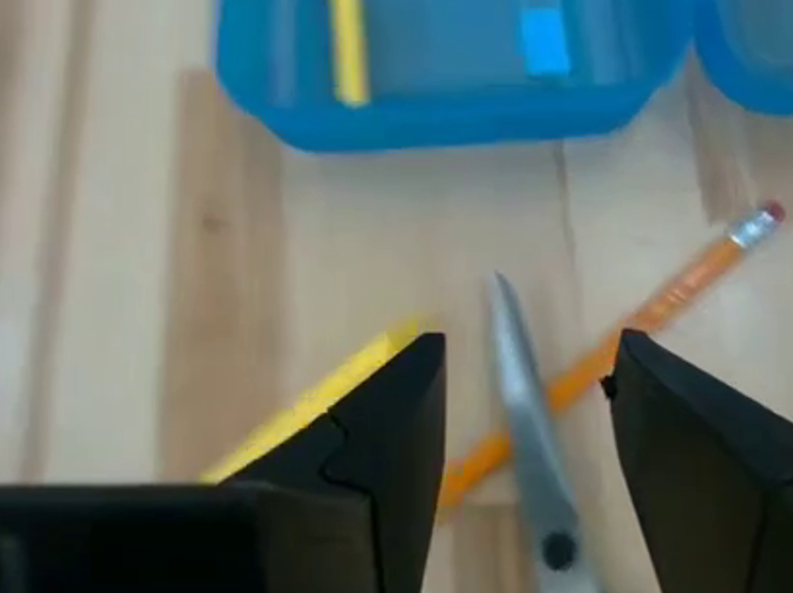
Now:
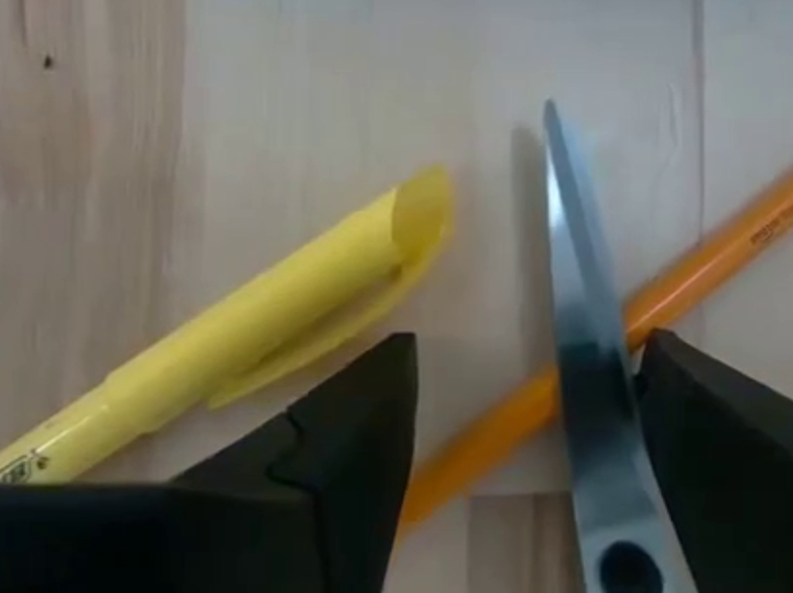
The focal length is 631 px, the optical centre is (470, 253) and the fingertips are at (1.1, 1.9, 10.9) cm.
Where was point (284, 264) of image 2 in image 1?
[338, 370]
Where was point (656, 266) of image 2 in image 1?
[564, 363]
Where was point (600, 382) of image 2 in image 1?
[535, 429]
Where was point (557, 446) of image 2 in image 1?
[511, 473]
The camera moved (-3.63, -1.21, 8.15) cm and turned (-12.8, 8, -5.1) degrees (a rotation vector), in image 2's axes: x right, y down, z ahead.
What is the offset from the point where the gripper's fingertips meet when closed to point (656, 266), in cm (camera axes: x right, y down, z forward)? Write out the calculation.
Match in image 1: (564, 363)
Lens distortion: small
Without the rotation = (564, 363) rotated by (12.8, -8, 5.1) degrees = (471, 224)
Parallax in x = 471 - 656 = -185 px
Pixels from centre = 471 - 470 = 1 px
Depth = (focal length * move right - pixels from centre * move ahead) / parallax = (631 * (-3.63) - 1 * 8.15) / (-185) = (-2290.53 - 8.15) / (-185) = -2298.68 / (-185) = 12.4 cm
Right of the camera = (x - centre x) * depth / focal length = (656 - 470) * 12.4 / 631 = 3.7 cm
Down from the camera = (y - centre y) * depth / focal length = (266 - 253) * 12.4 / 631 = 0.3 cm
Offset = (right, down, depth) - fingertips = (3.7, 0.3, 12.4) - (1.1, 1.9, 10.9) = (2.6, -1.6, 1.5) cm
Between the fingers? no
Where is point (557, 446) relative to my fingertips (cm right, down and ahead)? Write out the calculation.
Match in image 1: (511, 473)
Lens distortion: small
Without the rotation = (511, 473) rotated by (12.8, -8, 5.1) degrees = (410, 323)
Parallax in x = 410 - 557 = -147 px
Pixels from centre = 410 - 470 = -60 px
Depth = (focal length * move right - pixels from centre * move ahead) / parallax = (631 * (-3.63) - (-60) * 8.15) / (-147) = (-2290.53 - (-489)) / (-147) = -1801.53 / (-147) = 12.3 cm
Right of the camera = (x - centre x) * depth / focal length = (557 - 470) * 12.3 / 631 = 1.7 cm
Down from the camera = (y - centre y) * depth / focal length = (446 - 253) * 12.3 / 631 = 3.8 cm
Offset = (right, down, depth) - fingertips = (1.7, 3.8, 12.3) - (1.1, 1.9, 10.9) = (0.6, 1.9, 1.4) cm
Between the fingers? no
